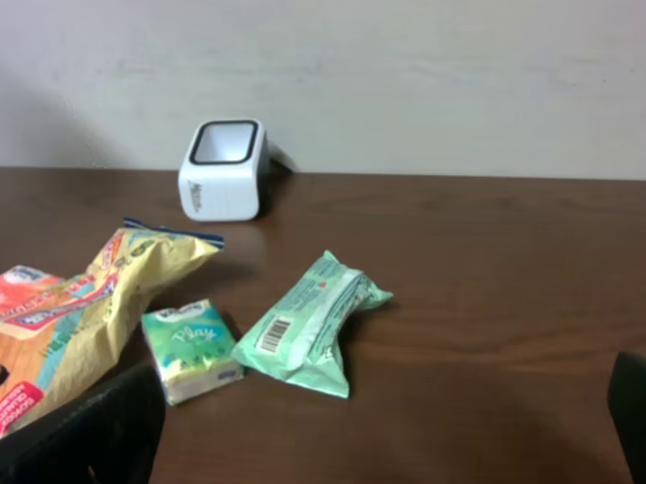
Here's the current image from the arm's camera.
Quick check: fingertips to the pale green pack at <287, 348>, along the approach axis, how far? 163 millimetres
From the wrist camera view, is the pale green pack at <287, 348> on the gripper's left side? yes
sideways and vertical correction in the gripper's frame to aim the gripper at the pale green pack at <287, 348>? left by 61 millimetres, then down by 115 millimetres
